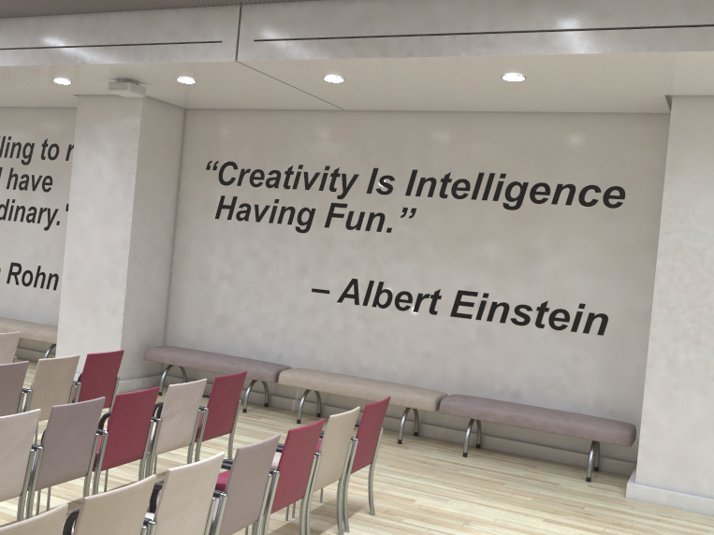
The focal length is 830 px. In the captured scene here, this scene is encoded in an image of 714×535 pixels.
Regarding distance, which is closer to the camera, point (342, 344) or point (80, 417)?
point (80, 417)

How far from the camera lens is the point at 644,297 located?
8.17 m

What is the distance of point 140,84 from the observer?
8.86 metres

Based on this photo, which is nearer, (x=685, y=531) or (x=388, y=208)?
(x=685, y=531)

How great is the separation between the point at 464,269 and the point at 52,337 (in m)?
5.33

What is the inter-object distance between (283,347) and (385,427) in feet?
5.09

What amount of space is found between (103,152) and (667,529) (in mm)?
7190

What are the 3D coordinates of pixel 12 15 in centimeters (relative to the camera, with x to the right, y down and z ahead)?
(-352, -258, 829)

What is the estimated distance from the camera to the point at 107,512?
129 inches

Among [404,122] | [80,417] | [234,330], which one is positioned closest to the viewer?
[80,417]

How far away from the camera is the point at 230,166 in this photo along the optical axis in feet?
33.1

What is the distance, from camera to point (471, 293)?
8.85 m

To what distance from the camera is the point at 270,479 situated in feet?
15.1

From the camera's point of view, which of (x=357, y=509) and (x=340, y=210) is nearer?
(x=357, y=509)

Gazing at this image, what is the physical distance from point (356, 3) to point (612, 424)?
175 inches

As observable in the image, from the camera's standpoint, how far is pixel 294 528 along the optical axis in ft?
18.6

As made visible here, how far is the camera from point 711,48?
5754 millimetres

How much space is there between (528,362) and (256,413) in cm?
302

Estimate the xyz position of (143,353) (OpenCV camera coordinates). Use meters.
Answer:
(-2.61, 1.05, 10.07)

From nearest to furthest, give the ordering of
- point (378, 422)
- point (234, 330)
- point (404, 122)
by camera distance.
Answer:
point (378, 422), point (404, 122), point (234, 330)

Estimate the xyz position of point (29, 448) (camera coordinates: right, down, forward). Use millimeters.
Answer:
(-1836, 1015, 4582)

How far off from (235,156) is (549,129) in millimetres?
3763

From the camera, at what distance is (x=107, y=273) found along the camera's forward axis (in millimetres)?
9758
